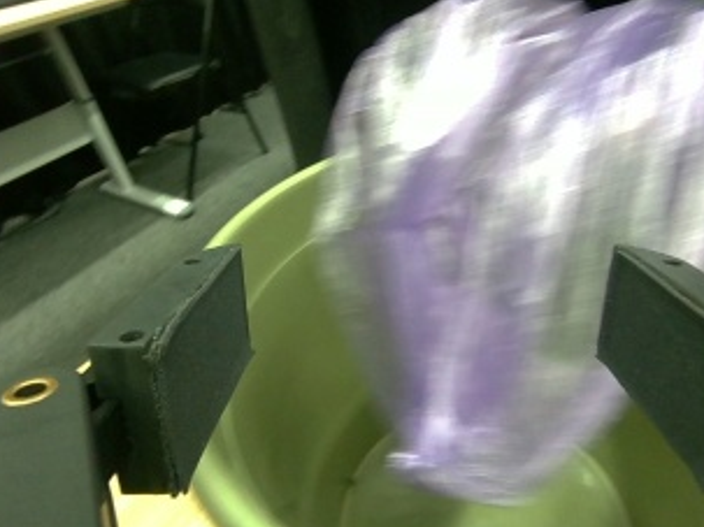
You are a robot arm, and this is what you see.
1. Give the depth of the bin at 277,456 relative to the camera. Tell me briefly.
From the viewpoint of this photo, the bin at 277,456 is 21 centimeters away.
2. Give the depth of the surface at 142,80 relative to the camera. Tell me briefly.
From the viewpoint of this photo, the surface at 142,80 is 178 centimeters away.
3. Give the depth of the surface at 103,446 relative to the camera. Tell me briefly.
From the viewpoint of this photo, the surface at 103,446 is 7 centimeters away.
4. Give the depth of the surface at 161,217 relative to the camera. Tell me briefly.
From the viewpoint of this photo, the surface at 161,217 is 187 centimeters away.
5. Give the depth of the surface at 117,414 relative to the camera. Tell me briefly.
From the viewpoint of this photo, the surface at 117,414 is 7 centimeters away.
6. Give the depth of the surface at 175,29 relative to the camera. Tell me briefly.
From the viewpoint of this photo, the surface at 175,29 is 221 centimeters away.
